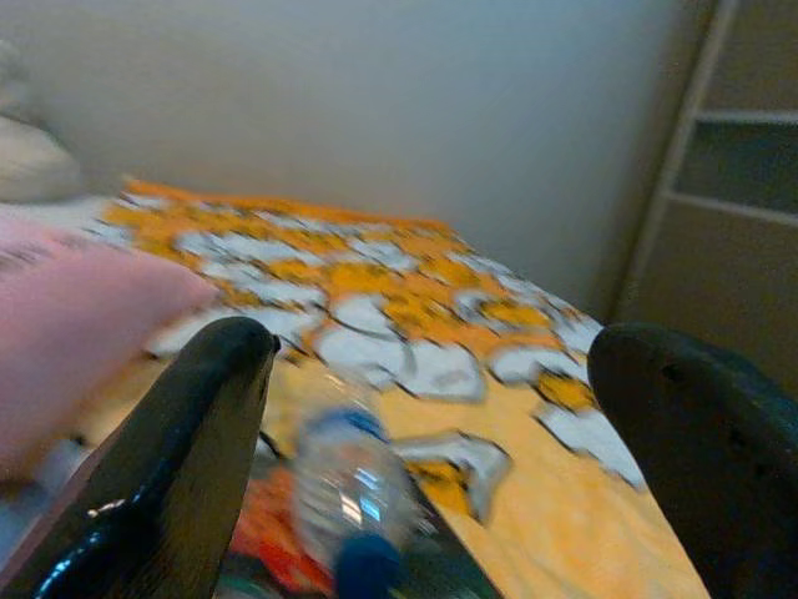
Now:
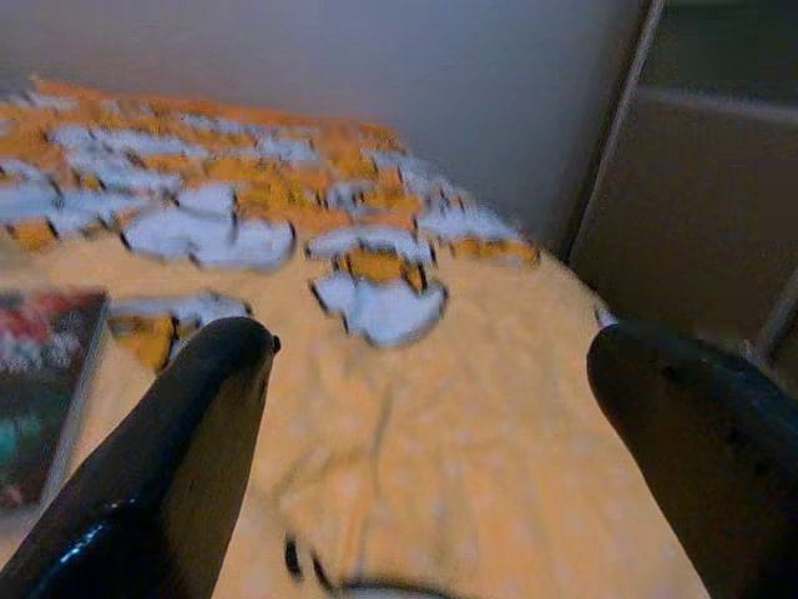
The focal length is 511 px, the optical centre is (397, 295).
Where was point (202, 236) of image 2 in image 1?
[386, 359]
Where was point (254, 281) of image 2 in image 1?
[479, 415]
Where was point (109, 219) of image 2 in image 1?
[295, 340]
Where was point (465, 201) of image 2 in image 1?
[576, 312]
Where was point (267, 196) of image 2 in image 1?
[409, 309]
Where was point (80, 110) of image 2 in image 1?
[179, 212]
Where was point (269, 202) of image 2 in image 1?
[417, 317]
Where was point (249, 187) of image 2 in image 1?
[385, 299]
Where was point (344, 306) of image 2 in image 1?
[579, 442]
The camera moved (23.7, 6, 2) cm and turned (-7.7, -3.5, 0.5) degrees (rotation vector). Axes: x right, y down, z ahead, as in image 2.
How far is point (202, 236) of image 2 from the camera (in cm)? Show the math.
Match in image 1: (386, 359)
Lens distortion: small
With the camera's turn undone = (386, 359) rotated by (7.7, 3.5, -0.5) degrees = (417, 290)
Disparity in x = 417 - 202 = 215 px
Pixels from centre = 417 - 397 = 20 px
Depth = (focal length * move right - pixels from centre * move ahead) / disparity = (511 * 23.7 - 20 * 2) / 215 = (12110.7 - 40) / 215 = 12070.7 / 215 = 56.1 cm
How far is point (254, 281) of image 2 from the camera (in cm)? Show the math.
Match in image 1: (479, 415)
Lens distortion: small
With the camera's turn undone = (479, 415) rotated by (7.7, 3.5, -0.5) degrees = (510, 344)
Disparity in x = 510 - 254 = 256 px
Pixels from centre = 510 - 397 = 113 px
Depth = (focal length * move right - pixels from centre * move ahead) / disparity = (511 * 23.7 - 113 * 2) / 256 = (12110.7 - 226) / 256 = 11884.7 / 256 = 46.4 cm
